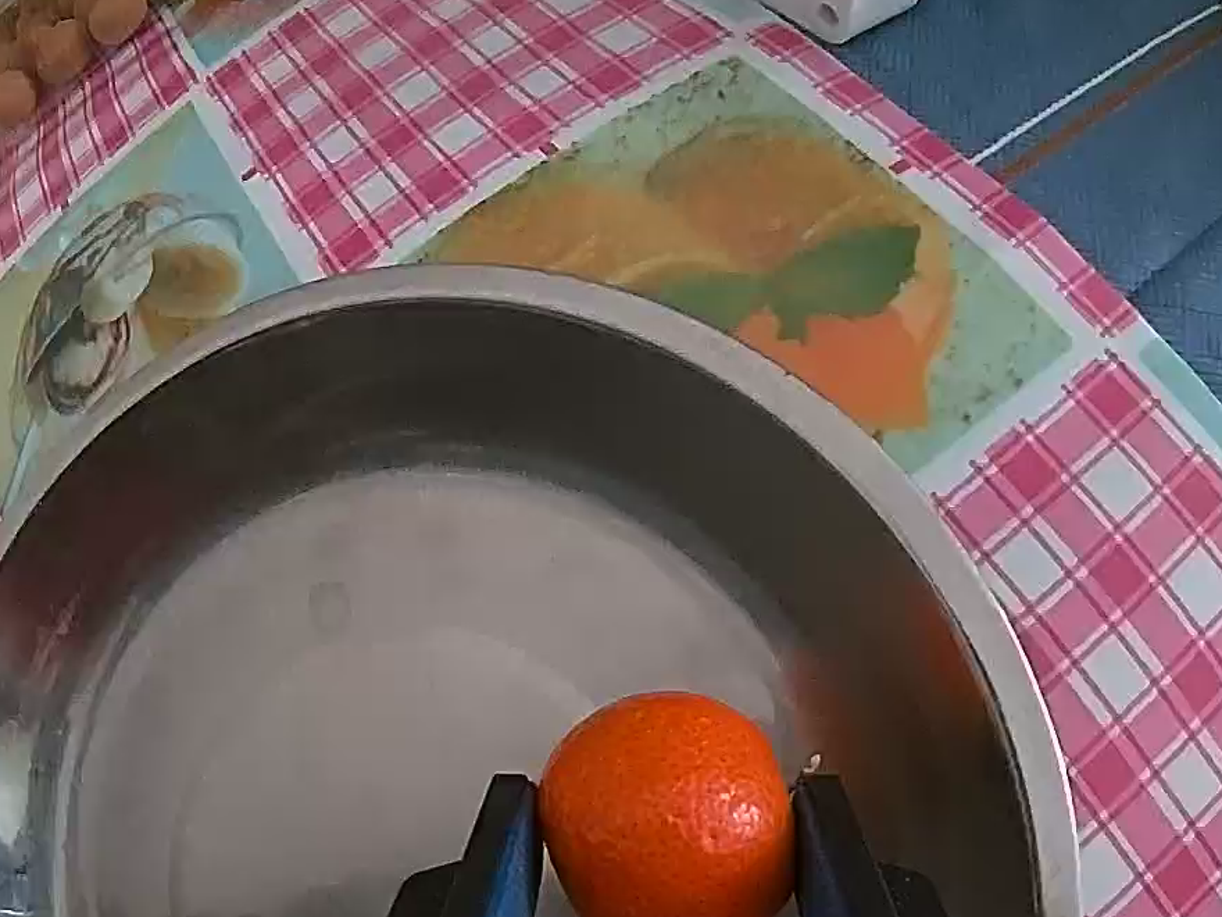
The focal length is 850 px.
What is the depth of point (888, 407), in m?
0.159
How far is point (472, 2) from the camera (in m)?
0.207
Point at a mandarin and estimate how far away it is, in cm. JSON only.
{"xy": [670, 823], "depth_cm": 10.7}
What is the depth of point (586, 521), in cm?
15.9
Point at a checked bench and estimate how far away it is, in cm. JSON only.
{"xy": [440, 45], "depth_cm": 20.4}
